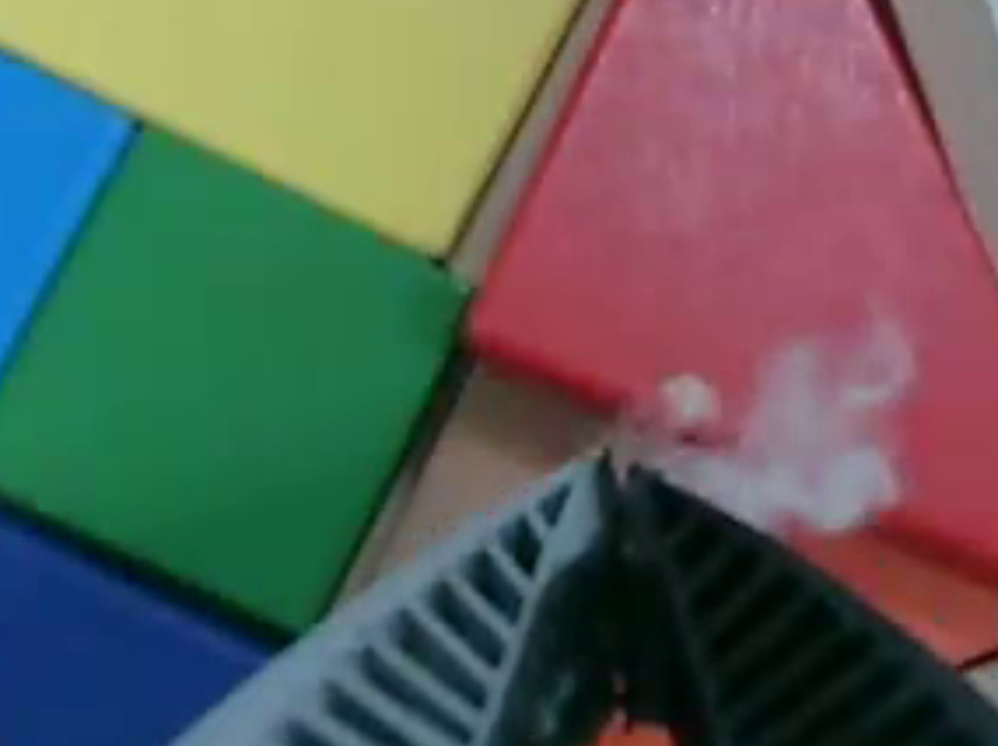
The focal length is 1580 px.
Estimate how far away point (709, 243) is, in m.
0.151
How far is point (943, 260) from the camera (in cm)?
15.4
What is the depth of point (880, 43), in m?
0.159
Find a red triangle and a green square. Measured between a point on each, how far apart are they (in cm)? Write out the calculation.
Red triangle: pixel (737, 197), depth ~ 15.3 cm
Green square: pixel (215, 387), depth ~ 14.9 cm
Offset across the image ~ 5.2 cm
Depth offset = 15.3 - 14.9 = 0.4 cm
Distance = sqrt(offset across the image**2 + depth offset**2) = sqrt(5.2**2 + 0.4**2) = 5.2 cm
